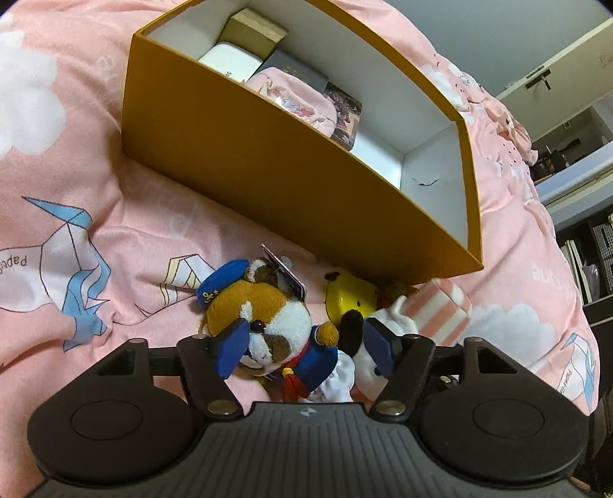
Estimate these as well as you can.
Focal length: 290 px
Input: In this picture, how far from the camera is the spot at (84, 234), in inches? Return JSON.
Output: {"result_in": 5.1}
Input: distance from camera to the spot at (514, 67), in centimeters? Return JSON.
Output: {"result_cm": 129.1}
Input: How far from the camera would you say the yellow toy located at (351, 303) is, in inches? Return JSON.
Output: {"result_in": 9.8}
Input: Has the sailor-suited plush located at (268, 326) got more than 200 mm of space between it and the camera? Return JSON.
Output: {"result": false}
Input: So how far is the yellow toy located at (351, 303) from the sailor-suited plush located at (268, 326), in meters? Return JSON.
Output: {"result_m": 0.104}
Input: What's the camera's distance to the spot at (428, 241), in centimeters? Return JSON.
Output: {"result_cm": 20.1}
